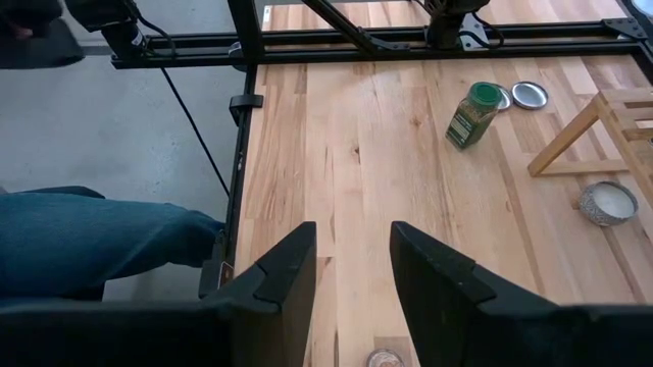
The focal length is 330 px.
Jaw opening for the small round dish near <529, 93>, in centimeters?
About 6.2cm
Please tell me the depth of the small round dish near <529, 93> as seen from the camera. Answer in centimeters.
About 58.4cm
